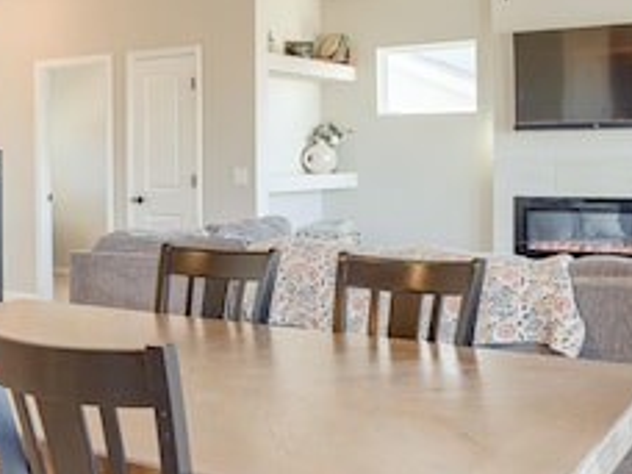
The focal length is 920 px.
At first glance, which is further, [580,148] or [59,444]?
[580,148]

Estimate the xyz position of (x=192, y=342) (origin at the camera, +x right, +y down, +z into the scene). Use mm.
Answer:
(-310, 257, 2273)

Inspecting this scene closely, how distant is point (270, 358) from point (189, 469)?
830 millimetres

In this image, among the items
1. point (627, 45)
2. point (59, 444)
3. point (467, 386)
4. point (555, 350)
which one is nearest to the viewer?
point (59, 444)

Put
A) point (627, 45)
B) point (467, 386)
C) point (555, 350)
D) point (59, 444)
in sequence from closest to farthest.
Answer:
point (59, 444) → point (467, 386) → point (555, 350) → point (627, 45)

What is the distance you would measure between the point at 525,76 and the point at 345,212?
6.41ft

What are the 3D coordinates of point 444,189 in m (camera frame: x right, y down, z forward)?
(1.05, -0.41, 7.85)

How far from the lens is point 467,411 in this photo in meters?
1.68

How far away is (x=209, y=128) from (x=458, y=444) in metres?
5.69

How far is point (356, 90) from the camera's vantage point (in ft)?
26.8

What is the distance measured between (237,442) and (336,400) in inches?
12.9

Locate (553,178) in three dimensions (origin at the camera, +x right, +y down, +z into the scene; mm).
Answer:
(1796, -462, 7299)

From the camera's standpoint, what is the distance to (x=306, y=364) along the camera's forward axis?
205cm

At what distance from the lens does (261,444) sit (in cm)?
144

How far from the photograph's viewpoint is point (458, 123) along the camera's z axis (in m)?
7.77

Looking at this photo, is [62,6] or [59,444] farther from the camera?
[62,6]

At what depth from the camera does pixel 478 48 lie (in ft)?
25.2

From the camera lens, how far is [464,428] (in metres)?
1.57

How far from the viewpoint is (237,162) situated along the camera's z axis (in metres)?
6.84

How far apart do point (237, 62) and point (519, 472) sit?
19.0 ft

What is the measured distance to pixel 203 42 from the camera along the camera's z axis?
695 cm

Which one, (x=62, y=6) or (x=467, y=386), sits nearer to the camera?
(x=467, y=386)

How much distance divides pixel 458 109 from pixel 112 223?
307 centimetres
